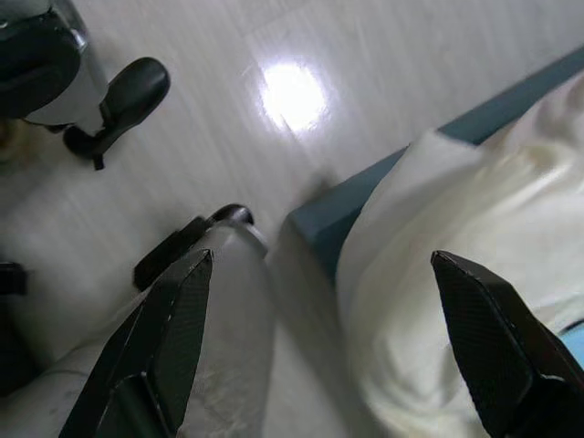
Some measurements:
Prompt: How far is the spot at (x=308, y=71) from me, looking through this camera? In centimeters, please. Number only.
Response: 62.6

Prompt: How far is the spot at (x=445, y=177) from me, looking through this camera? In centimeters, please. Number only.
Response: 32.3

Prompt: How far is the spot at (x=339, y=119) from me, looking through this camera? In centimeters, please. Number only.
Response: 64.1

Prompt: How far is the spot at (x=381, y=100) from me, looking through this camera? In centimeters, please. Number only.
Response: 64.7

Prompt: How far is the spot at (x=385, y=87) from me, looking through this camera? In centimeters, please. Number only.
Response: 64.6

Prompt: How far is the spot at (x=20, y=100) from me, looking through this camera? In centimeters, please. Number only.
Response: 25.2

